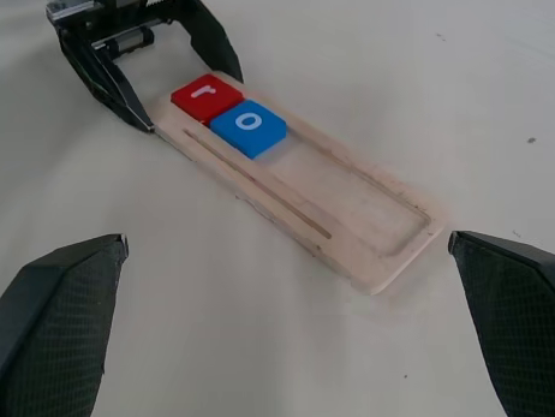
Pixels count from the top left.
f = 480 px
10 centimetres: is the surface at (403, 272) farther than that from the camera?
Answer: yep
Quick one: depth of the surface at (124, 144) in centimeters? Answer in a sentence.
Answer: The camera sees the surface at (124, 144) at a depth of 28.5 centimetres.
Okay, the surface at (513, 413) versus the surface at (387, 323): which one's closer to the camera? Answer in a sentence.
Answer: For the surface at (513, 413) versus the surface at (387, 323), closer to the camera is the surface at (513, 413).
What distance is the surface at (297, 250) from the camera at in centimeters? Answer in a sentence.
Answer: Seen from the camera, the surface at (297, 250) lies at a depth of 24.0 centimetres.
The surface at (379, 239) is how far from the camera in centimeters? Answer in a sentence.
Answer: From where the picture was taken, the surface at (379, 239) is about 23.3 centimetres away.
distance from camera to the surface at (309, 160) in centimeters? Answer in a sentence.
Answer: The z-distance from the camera to the surface at (309, 160) is 26.9 centimetres.
